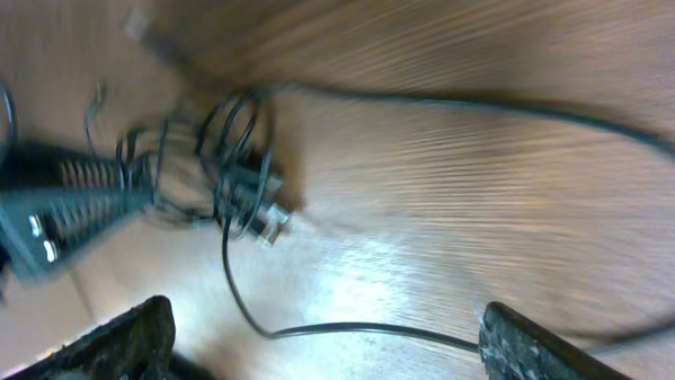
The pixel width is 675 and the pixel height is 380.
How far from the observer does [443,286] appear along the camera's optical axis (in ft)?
0.60

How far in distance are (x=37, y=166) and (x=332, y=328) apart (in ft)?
0.73

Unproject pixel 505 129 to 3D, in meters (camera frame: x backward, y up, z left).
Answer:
(-0.139, 0.023, -0.064)

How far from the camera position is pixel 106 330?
0.07 metres

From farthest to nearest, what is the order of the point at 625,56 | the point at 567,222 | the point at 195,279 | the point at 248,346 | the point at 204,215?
1. the point at 195,279
2. the point at 248,346
3. the point at 204,215
4. the point at 567,222
5. the point at 625,56

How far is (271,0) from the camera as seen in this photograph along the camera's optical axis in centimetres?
18.9

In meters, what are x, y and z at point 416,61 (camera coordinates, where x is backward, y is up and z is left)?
(-0.152, 0.053, -0.033)

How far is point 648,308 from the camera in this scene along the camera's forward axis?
0.13 metres

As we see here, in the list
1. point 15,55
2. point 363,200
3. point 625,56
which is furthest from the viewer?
point 15,55

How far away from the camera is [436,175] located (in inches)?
6.47

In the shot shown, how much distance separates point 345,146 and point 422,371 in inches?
5.44

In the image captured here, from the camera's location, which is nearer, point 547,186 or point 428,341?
point 547,186

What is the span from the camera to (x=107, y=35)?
320mm

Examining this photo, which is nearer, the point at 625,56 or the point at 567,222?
the point at 625,56

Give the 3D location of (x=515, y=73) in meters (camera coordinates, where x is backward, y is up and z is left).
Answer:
(-0.130, 0.041, -0.063)

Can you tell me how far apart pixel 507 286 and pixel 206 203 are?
240 millimetres

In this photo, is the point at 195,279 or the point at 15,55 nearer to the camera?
the point at 195,279

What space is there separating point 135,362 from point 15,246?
7.46 inches

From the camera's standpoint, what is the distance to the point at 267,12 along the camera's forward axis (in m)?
0.19

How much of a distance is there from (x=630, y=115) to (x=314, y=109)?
0.437 ft

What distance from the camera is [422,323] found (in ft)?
0.66

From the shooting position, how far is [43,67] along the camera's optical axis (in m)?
0.47

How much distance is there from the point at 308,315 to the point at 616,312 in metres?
0.19
